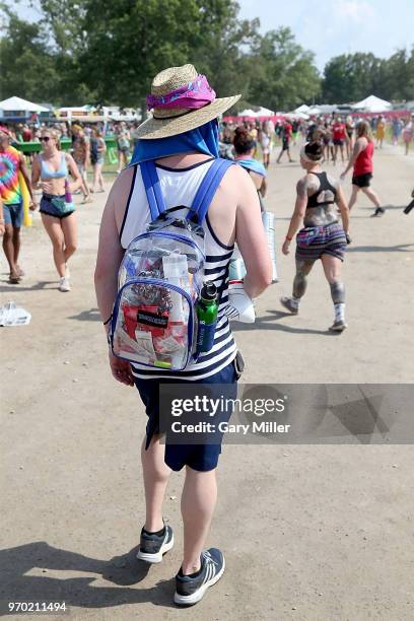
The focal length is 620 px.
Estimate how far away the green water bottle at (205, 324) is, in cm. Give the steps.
Edge pixels: (205, 282), (205, 353)
Real size ≈ 25.1 cm
Size in the image = 353 − 282 = 71 px
Distance = focal length × real size ÷ size in the image = 620 × 25.1 ÷ 71 = 219.2 cm
